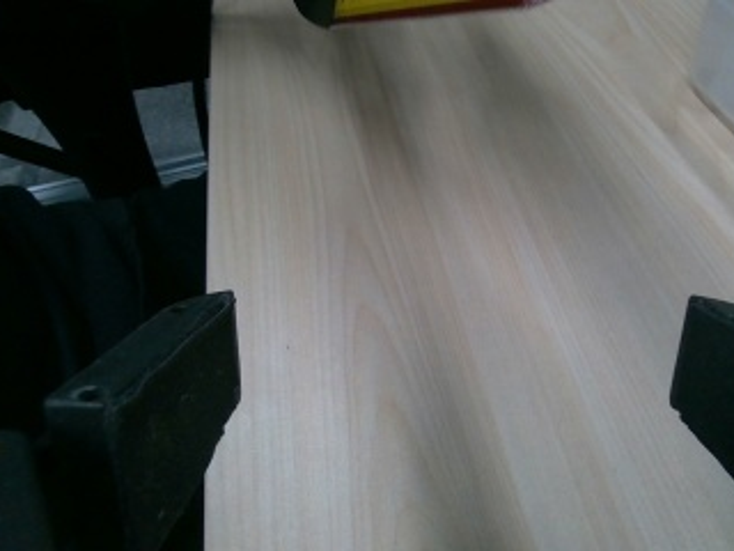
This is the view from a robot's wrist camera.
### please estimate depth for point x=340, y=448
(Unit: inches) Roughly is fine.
7in

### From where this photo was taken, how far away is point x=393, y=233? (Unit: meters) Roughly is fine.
0.23m

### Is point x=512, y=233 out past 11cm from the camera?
Yes

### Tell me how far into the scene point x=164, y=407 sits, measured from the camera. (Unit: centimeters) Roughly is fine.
7cm

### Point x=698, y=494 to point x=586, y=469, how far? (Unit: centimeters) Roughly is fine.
3cm

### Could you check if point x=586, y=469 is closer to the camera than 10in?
Yes

